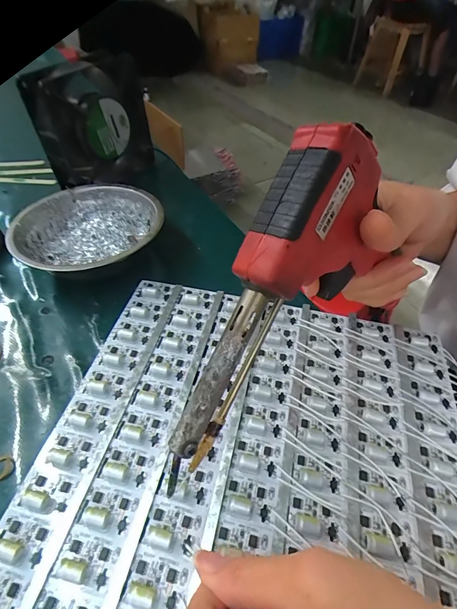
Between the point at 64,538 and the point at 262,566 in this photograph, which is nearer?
the point at 262,566

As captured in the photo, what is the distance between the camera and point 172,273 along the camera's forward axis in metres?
0.34

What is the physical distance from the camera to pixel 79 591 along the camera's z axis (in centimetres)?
16.1

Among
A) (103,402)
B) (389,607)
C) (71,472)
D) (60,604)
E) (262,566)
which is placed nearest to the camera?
(389,607)

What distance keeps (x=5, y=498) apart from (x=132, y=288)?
167mm

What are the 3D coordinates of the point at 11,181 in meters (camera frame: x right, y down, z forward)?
(-0.289, -0.164, 0.454)

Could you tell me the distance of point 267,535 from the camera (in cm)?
17.4

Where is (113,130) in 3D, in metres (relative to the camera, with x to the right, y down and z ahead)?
(-0.130, -0.196, 0.386)

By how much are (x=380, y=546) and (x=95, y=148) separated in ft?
1.39

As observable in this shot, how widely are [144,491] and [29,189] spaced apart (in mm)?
414

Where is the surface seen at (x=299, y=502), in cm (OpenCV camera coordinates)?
(3.8, 10.7, 18.4)

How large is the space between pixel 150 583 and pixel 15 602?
0.06 m

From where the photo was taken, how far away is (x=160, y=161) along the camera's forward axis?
1.509 ft

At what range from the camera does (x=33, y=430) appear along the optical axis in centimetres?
21.5

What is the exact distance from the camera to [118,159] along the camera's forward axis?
40.9 cm

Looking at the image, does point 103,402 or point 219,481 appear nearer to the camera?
point 219,481

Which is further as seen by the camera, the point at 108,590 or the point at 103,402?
the point at 103,402

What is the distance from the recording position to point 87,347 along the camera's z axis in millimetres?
257

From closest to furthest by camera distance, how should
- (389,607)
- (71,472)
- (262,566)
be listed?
(389,607)
(262,566)
(71,472)

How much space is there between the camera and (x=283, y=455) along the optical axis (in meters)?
0.20

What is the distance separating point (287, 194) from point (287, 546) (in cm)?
17.1

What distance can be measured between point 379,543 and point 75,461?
0.17 metres

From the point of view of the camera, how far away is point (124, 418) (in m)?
0.22
